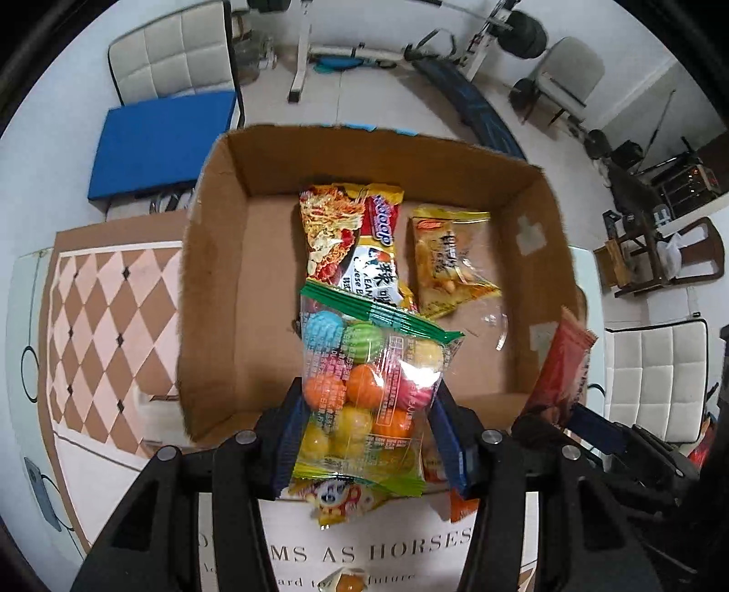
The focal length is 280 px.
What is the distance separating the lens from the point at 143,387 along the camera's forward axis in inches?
9.22

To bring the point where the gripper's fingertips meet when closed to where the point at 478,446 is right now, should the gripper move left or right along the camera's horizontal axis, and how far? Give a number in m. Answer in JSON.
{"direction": "right", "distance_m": 0.032}

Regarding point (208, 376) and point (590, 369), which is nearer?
point (208, 376)

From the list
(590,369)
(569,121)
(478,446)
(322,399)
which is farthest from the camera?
(569,121)

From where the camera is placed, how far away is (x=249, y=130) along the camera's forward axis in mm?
184

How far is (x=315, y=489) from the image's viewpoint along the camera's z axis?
0.216 metres

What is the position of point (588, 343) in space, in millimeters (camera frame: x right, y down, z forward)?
(107, 17, 103)

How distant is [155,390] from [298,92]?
1514 millimetres

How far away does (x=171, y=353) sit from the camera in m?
0.249

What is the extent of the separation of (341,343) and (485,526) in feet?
0.251

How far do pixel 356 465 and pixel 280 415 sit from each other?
0.041m

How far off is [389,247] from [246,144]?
0.537 ft

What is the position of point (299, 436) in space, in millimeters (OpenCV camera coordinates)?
(-24, 45, 89)

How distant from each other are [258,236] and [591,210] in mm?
2057

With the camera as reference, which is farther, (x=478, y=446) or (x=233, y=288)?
(x=233, y=288)

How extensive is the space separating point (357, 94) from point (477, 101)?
654 millimetres

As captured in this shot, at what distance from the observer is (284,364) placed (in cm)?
25.9

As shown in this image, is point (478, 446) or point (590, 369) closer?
point (478, 446)

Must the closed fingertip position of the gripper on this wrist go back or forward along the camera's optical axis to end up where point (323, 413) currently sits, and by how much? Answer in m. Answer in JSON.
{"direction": "back", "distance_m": 0.030}

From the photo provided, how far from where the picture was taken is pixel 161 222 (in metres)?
0.266

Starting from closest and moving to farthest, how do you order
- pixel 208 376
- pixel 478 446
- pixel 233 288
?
1. pixel 478 446
2. pixel 208 376
3. pixel 233 288

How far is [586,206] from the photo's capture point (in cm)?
136.4

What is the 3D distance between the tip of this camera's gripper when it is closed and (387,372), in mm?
33

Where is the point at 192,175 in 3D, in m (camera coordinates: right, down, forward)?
(-0.416, -0.314, 0.517)

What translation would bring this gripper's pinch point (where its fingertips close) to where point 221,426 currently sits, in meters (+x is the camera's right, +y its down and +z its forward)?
(-0.117, 0.061, 0.059)

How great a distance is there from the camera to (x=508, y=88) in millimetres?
1368

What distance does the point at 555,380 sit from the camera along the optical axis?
10.8 cm
